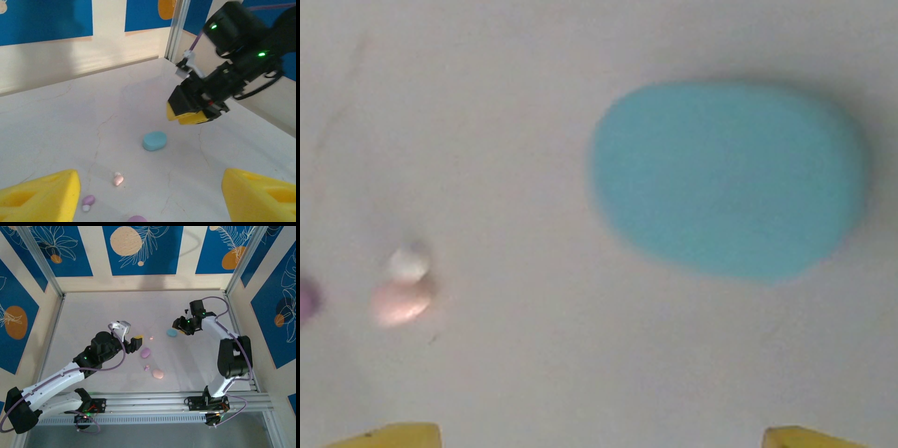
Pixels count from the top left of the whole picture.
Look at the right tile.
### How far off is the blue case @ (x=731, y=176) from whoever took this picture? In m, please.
Approximately 0.152 meters.

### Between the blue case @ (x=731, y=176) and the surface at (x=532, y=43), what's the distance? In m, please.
That's roughly 0.078 meters.

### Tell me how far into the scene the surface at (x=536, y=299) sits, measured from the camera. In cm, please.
Roughly 22.0 centimeters.

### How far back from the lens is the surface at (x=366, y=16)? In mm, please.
About 233 millimeters.

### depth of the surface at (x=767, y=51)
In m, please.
The depth is 0.166 meters.

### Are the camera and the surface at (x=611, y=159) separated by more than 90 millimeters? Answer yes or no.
yes

